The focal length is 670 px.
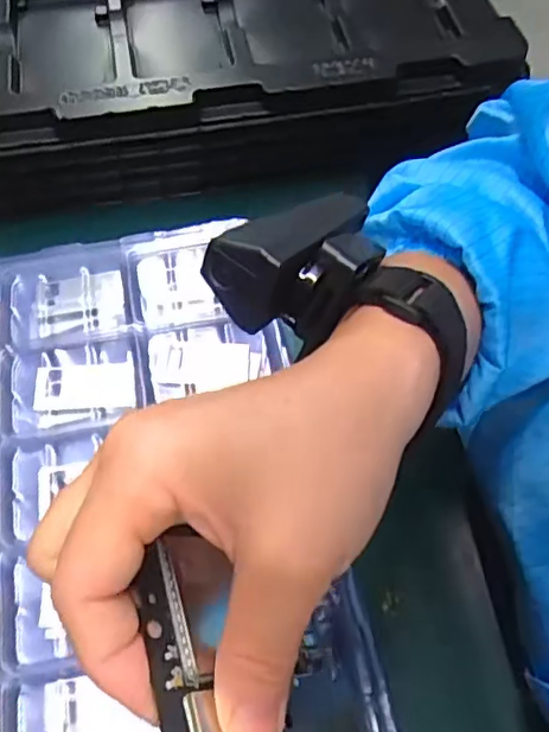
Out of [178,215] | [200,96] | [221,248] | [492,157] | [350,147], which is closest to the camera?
[221,248]

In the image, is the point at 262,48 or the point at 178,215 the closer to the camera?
the point at 262,48

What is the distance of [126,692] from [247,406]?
0.253 feet

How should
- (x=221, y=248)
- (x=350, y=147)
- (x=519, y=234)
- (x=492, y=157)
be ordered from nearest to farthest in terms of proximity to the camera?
(x=221, y=248) → (x=519, y=234) → (x=492, y=157) → (x=350, y=147)

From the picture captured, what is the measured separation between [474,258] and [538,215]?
53 mm

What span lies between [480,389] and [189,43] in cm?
39.2

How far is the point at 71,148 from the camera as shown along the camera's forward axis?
1.453 ft

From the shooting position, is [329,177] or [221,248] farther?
[329,177]

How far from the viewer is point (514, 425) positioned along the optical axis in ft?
1.005

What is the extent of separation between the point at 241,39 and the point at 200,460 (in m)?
0.390

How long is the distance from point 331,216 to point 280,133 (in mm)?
241

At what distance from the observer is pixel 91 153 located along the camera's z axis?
0.451 metres

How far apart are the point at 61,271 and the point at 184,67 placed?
0.879ft

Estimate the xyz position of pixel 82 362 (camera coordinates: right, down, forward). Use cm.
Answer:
(-9.2, -0.2, 31.7)

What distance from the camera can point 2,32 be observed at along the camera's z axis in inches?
18.72

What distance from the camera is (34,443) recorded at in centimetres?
29.6

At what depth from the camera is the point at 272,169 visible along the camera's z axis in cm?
50.0

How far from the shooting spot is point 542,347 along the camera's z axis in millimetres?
270

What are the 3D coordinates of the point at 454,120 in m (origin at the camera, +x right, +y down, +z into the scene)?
(0.133, -0.182, 0.487)

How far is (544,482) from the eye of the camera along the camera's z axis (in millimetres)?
267

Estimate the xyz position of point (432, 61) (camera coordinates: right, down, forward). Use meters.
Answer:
(0.108, -0.209, 0.450)

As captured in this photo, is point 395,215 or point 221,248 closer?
point 221,248

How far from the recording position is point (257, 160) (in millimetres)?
488
